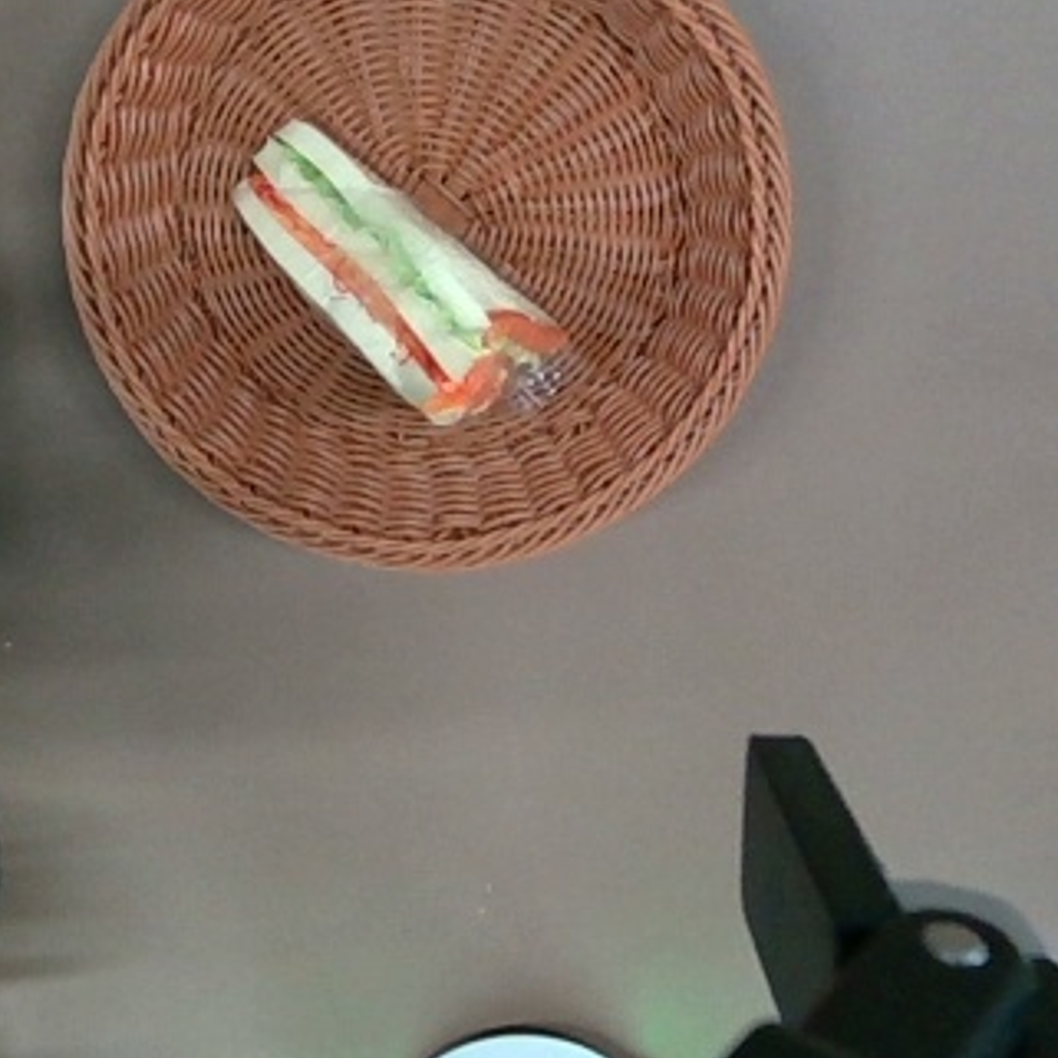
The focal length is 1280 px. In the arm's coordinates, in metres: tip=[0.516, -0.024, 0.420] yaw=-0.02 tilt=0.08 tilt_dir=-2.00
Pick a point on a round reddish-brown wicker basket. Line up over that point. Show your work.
Round reddish-brown wicker basket: pixel (476, 18)
Spot straight below the gripper: (462, 283)
Error right in the image ≈ 0.004 m
Error up in the image ≈ 0.096 m
Image right, in the arm's axes = (cos(yaw), sin(yaw)) = (cos(-0.02), sin(-0.02)) = (1.000, -0.020)
Image up, in the arm's axes = (-sin(yaw), cos(yaw)) = (0.020, 1.000)
Move = error right × image right + error up × image up = 0.004 × (1.000, -0.020) + 0.096 × (0.020, 1.000) = (0.006, 0.096) m
Goal = tip + move = (0.516, -0.024) + (0.006, 0.096) = (0.522, 0.072) m
Distance to move = √(0.006² + 0.096²) = 0.096 m
Lined up before the move (within 0.02 m)? 0.096 ≥ 0.02, so no
